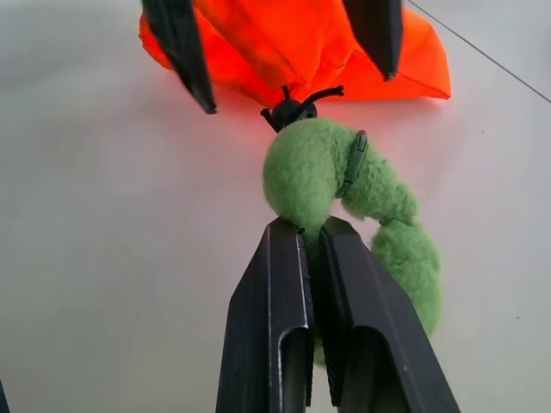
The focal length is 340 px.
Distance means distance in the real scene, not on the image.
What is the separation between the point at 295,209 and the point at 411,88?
0.619 feet

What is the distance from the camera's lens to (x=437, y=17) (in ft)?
1.054

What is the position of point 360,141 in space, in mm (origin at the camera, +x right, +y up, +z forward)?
(25, 18, 96)

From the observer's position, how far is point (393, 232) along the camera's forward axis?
0.318ft

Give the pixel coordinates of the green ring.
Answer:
(355, 157)

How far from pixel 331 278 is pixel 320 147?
0.039 m

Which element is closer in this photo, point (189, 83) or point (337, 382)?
point (337, 382)

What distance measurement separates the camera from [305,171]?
8.7 centimetres

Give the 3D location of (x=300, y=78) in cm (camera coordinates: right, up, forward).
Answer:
(1.4, 6.1, 16.1)

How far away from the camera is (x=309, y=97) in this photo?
0.154 m

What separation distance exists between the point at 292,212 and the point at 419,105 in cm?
20.3

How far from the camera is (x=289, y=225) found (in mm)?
84

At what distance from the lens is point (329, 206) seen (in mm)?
89

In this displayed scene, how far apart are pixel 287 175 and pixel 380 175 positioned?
2.9cm

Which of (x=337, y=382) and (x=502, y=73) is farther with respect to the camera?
(x=502, y=73)

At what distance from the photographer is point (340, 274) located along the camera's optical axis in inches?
2.60

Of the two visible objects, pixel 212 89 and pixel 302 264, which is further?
pixel 212 89

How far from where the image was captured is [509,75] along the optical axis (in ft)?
0.922
